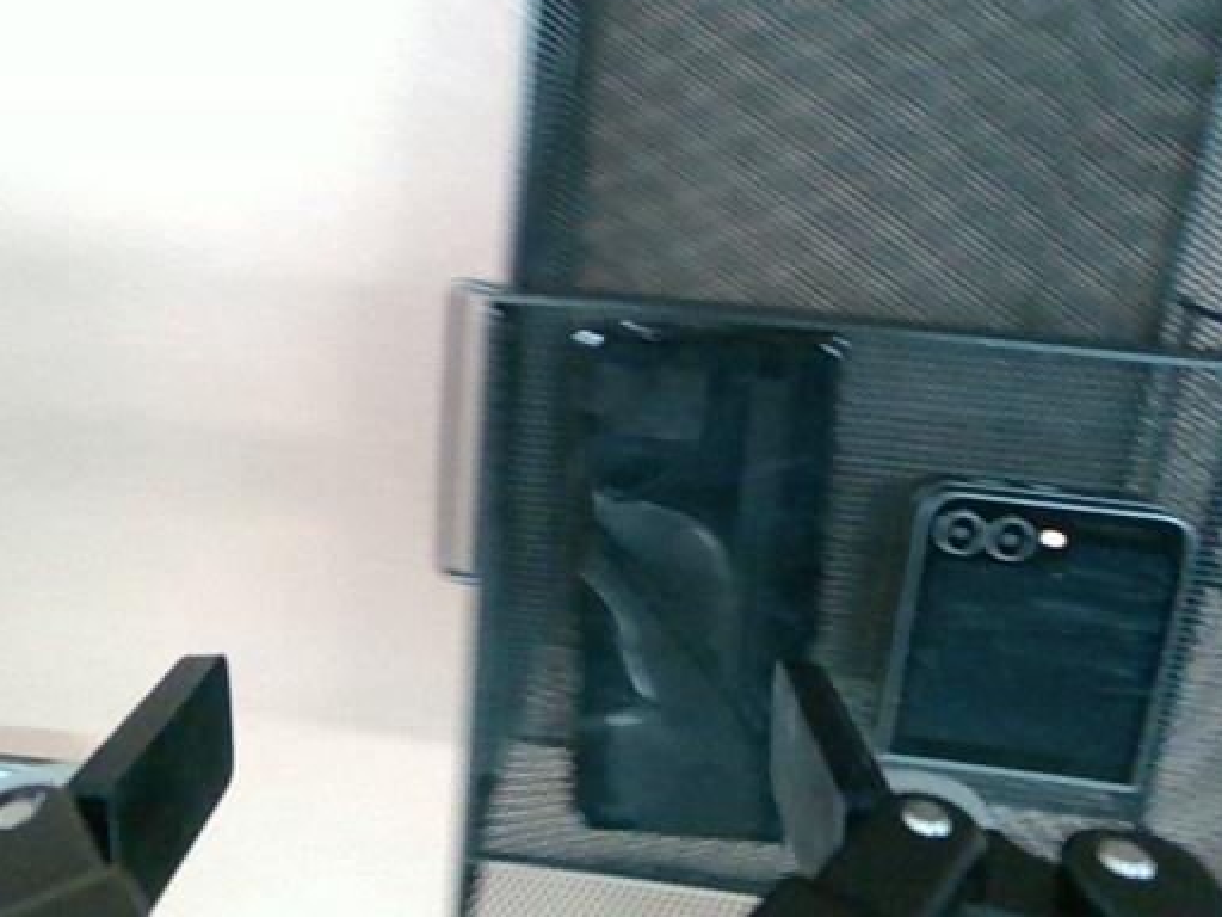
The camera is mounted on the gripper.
- Let me know the depth of the black phone at column 1034, row 631. Give it in inches. Answer in a sentence.
- It's roughly 9.9 inches from the lens.
- Determine the physical width of the black phone at column 1034, row 631. Give it in inches. Answer in a sentence.
- It measures about 2.9 inches.
